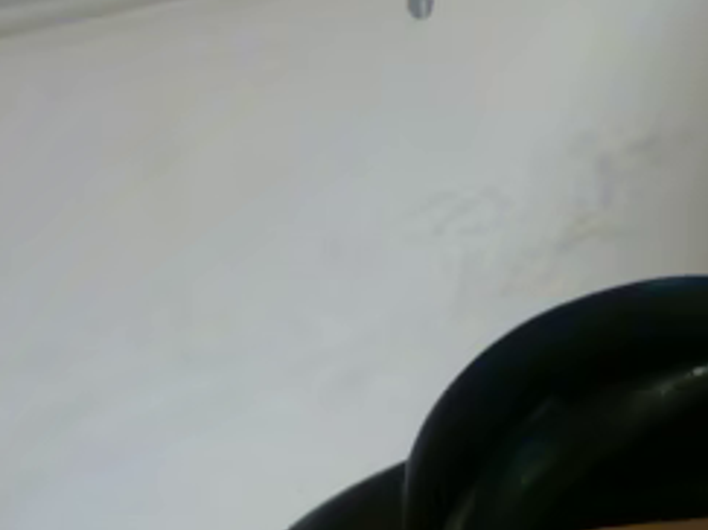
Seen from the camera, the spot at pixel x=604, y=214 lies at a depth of 70 centimetres.
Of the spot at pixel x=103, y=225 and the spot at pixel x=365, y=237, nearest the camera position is the spot at pixel x=103, y=225.
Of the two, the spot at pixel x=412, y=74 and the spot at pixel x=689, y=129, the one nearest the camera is the spot at pixel x=412, y=74.
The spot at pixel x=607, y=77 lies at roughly 65 centimetres from the camera.
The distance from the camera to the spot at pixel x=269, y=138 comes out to 54 centimetres.
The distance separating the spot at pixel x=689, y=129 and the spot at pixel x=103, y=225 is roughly 45 centimetres.
